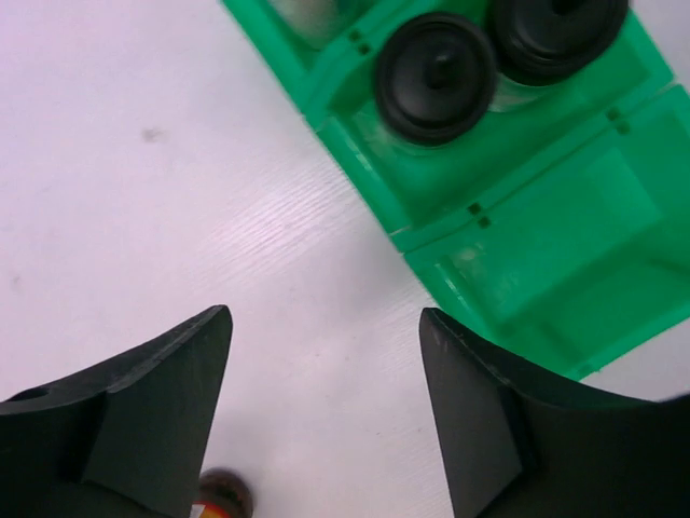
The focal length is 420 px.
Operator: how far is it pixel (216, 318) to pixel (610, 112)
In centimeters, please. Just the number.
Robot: 23.3
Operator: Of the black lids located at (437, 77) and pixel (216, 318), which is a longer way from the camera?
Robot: black lids located at (437, 77)
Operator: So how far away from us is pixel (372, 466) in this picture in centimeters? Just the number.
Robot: 37.4
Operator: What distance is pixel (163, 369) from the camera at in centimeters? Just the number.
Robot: 9.6
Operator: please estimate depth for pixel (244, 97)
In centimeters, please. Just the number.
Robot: 32.8
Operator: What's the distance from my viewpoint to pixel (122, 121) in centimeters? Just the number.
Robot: 34.4
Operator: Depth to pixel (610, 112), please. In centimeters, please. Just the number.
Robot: 22.9
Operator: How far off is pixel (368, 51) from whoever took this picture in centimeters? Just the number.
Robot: 23.7
